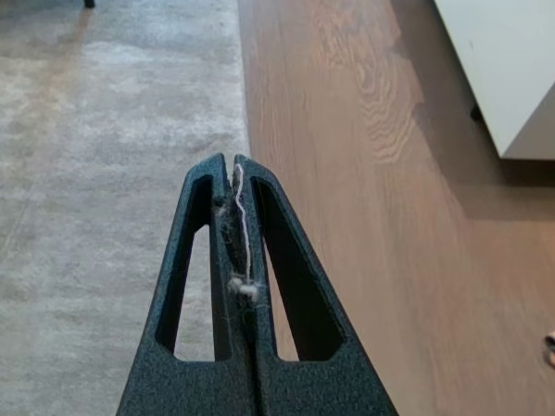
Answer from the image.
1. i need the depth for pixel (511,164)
1.42 m
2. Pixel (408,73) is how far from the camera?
1.55 m
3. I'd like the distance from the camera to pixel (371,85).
1.50 m
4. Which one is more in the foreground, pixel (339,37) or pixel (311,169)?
pixel (311,169)
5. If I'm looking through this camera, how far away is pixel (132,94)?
1.35 m
